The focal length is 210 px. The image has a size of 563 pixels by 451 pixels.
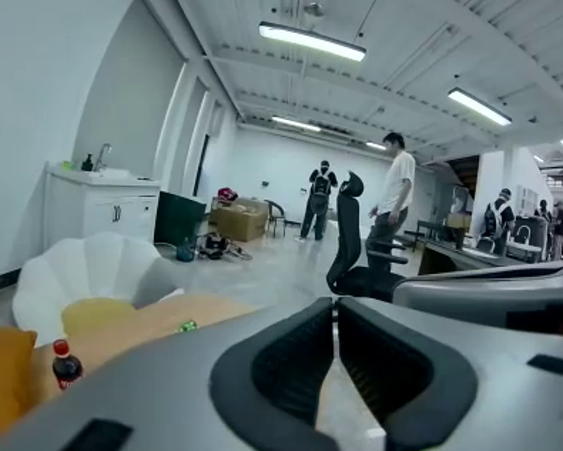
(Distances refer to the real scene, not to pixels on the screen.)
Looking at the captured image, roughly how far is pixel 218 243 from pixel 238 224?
679mm

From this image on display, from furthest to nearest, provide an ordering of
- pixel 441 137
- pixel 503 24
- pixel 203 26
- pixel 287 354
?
pixel 441 137
pixel 203 26
pixel 503 24
pixel 287 354

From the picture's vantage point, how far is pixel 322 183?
416.3 centimetres

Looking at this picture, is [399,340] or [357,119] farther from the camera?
[357,119]

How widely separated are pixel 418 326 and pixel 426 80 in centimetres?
338.2

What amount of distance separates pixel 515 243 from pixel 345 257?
11.494 feet

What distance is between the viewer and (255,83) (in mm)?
3627

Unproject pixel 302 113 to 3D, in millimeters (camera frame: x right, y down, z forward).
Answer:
(384, -2379, 4201)

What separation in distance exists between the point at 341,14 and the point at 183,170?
3.391 m

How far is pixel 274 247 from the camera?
350.3 cm

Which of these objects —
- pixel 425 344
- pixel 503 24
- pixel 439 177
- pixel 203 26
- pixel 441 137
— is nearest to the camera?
pixel 425 344

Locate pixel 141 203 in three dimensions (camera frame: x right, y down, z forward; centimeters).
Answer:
(-125.6, -16.4, 184.5)

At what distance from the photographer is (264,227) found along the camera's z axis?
422.7 cm

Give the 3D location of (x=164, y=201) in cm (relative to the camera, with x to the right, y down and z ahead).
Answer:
(-129.0, -22.8, 231.9)

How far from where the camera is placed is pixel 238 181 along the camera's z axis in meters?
4.746

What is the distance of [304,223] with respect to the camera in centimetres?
456.6

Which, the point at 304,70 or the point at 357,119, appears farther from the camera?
the point at 357,119

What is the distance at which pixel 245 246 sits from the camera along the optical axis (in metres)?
3.321

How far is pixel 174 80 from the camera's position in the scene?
255.9cm

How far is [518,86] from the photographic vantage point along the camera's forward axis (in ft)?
4.194

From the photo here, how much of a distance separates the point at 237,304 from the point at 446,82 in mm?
3355

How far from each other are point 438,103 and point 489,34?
184.1 centimetres

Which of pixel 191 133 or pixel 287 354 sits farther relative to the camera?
pixel 191 133
